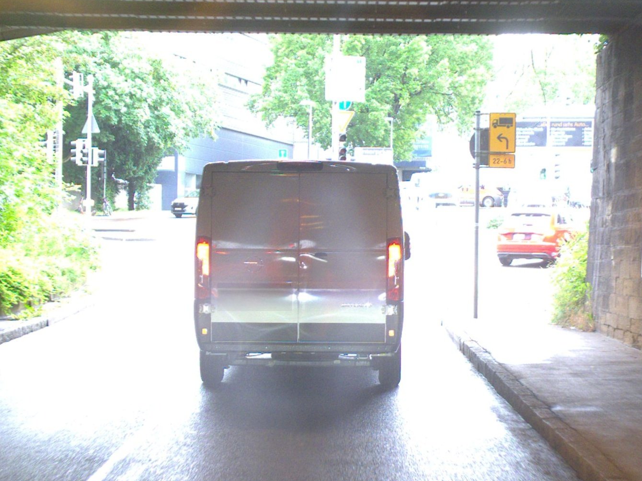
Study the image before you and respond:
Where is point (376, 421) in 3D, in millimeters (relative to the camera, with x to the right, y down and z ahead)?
(451, 1471, 13362)

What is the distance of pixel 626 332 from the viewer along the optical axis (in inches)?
831

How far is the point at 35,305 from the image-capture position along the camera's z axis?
83.0 ft

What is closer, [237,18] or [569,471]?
[569,471]

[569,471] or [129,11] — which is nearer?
[569,471]

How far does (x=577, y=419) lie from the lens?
12.6 meters

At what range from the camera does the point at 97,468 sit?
10625 millimetres

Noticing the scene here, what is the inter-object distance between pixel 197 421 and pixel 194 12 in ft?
30.6

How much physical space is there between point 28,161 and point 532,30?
13075 millimetres

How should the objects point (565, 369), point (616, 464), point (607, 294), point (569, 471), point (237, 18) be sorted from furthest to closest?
point (607, 294), point (237, 18), point (565, 369), point (569, 471), point (616, 464)

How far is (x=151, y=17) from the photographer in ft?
70.5

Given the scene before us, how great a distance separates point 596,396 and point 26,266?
1295cm

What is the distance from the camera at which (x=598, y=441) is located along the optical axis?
1102cm

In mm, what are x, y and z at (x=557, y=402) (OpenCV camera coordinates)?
(1971, 1341, 13644)

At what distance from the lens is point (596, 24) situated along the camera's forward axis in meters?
22.9

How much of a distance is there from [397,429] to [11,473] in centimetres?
350

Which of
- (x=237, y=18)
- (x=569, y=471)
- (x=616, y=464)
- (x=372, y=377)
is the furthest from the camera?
(x=237, y=18)

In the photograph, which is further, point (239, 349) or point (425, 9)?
point (425, 9)

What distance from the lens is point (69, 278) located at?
92.1ft

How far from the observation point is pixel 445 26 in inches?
901

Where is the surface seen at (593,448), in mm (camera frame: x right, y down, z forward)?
(1802, 1366, 10804)

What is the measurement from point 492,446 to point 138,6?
37.2 ft

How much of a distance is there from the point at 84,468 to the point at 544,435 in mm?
3840
